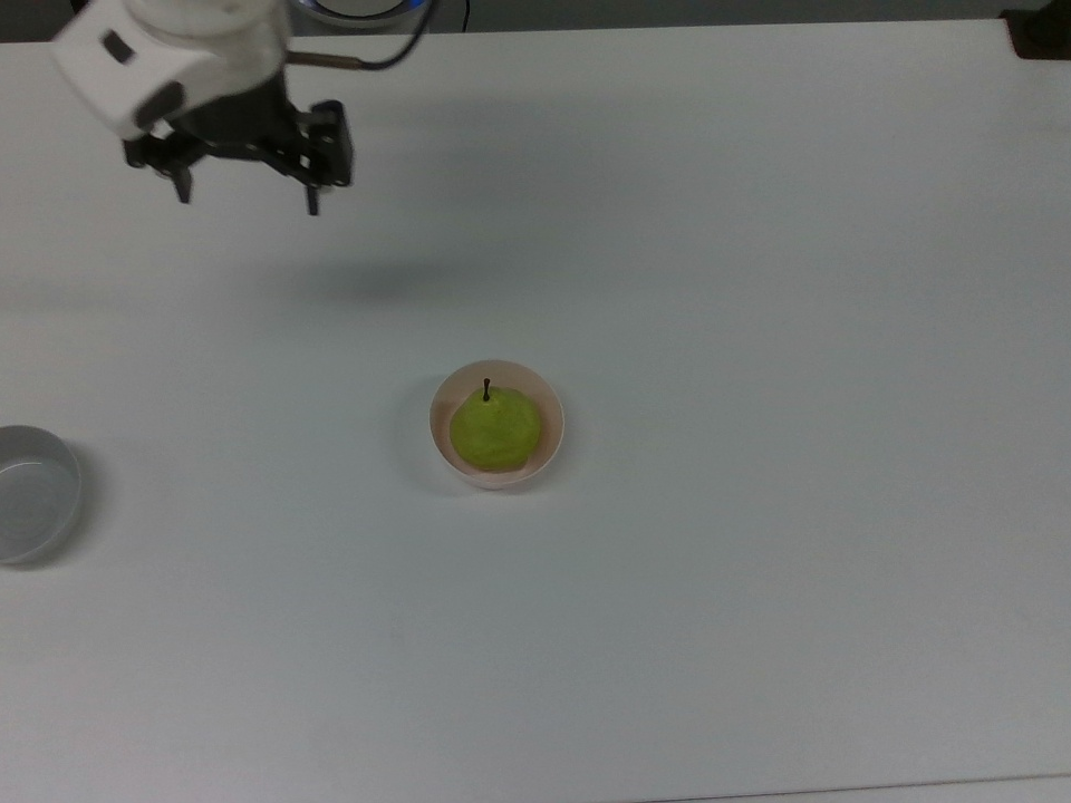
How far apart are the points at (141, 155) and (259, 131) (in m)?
0.109
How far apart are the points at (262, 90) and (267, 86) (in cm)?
0.4
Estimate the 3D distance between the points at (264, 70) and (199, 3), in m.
0.066
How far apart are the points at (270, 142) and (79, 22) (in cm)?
14.4
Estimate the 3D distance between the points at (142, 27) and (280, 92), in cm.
9.9
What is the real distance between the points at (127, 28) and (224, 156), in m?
0.145
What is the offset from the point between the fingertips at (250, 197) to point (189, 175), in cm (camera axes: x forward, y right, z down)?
-1.5, -4.1, -1.3
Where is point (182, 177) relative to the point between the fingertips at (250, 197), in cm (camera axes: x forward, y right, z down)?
-3.3, -4.1, -0.7
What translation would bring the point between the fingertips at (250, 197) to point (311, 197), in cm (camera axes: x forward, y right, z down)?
-2.5, 4.8, 0.5
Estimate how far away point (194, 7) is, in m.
0.498
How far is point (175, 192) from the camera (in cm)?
71.6
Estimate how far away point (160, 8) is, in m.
0.501
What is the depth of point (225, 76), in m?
0.544
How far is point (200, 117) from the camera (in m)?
0.588
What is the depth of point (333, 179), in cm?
67.8
